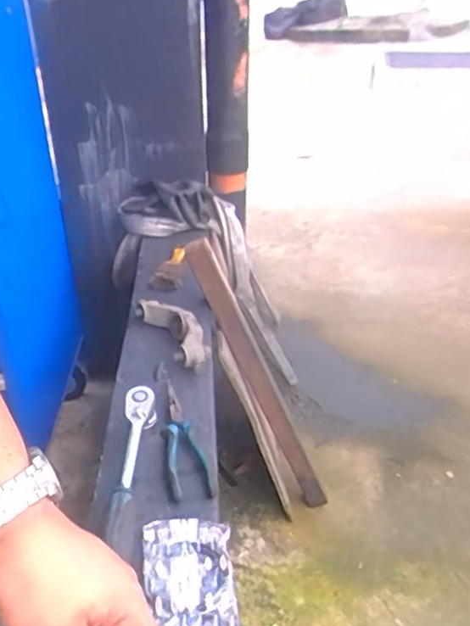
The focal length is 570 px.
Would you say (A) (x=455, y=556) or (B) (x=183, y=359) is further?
(A) (x=455, y=556)

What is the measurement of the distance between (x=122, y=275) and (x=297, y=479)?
0.576 m

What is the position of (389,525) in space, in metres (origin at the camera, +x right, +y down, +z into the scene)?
(0.312, 0.435, 1.181)

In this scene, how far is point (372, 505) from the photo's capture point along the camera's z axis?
4.022 ft

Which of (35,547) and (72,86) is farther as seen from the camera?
(72,86)

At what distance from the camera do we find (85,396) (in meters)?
1.470

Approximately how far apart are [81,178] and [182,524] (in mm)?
930

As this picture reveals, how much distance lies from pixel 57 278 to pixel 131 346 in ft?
1.788

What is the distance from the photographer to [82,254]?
135.4 centimetres

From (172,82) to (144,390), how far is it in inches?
31.03

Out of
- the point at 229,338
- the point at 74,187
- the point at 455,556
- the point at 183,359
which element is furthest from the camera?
the point at 74,187

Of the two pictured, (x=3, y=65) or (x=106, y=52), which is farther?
(x=106, y=52)

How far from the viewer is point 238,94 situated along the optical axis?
140.0cm

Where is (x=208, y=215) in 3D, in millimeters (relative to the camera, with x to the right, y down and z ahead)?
(-62, -213, 1248)

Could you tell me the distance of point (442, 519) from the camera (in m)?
1.217

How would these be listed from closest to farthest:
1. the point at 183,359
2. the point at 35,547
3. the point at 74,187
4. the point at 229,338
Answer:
the point at 35,547
the point at 183,359
the point at 229,338
the point at 74,187

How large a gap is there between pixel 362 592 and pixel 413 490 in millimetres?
276

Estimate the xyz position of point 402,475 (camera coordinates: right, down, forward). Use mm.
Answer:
(371, 366, 1306)

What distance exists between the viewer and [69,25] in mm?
1159

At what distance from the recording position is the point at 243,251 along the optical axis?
4.186 ft

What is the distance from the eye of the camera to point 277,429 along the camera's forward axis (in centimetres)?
110.7

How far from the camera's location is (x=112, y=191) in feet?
4.238

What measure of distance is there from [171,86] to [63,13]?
0.861ft
